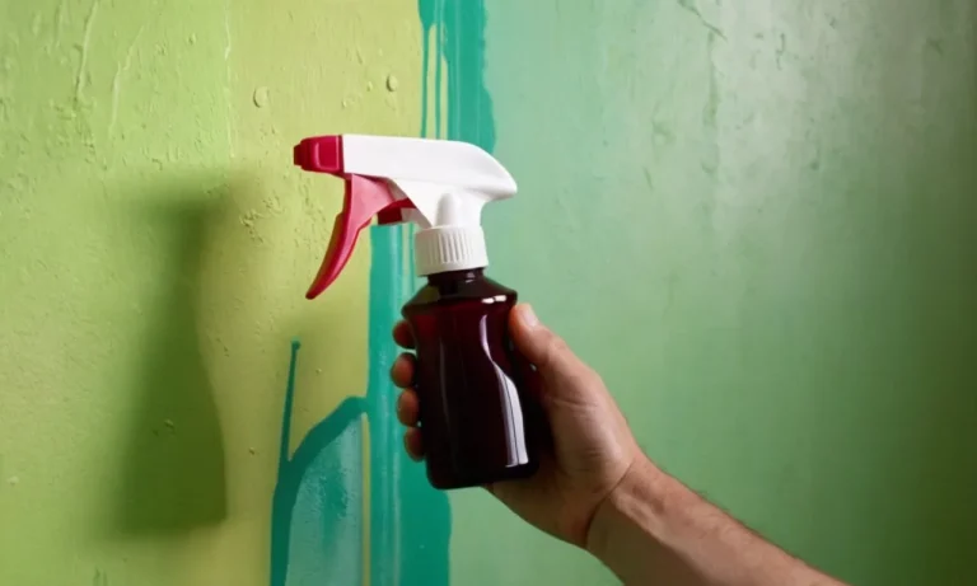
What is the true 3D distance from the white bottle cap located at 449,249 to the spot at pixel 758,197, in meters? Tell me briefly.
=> roughly 0.29 meters
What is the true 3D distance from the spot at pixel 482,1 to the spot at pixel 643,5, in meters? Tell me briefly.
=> roughly 0.11 meters
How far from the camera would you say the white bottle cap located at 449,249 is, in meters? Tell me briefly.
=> Roughly 0.68 meters.
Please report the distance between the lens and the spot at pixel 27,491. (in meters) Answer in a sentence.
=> The spot at pixel 27,491 sits about 0.67 meters away.
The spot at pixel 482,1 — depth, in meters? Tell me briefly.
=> About 0.79 meters from the camera.
